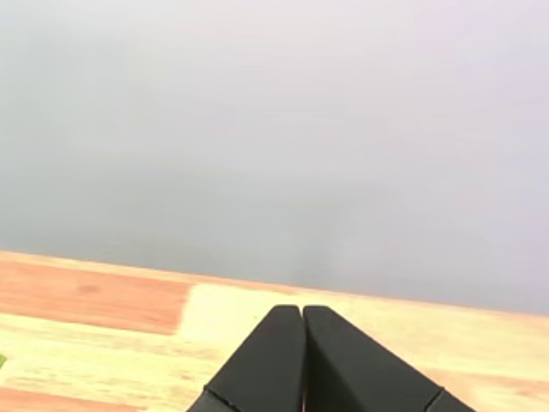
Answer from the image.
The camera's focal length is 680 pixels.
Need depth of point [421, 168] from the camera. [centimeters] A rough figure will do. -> The camera is 102cm from point [421, 168].
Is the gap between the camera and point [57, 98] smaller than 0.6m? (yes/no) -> no
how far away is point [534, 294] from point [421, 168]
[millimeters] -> It's about 279mm.
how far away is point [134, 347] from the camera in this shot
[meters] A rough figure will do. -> Maybe 0.44m.
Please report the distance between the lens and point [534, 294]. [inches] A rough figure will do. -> Depth: 42in.
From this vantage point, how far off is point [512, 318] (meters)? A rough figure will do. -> It's 0.53m away.
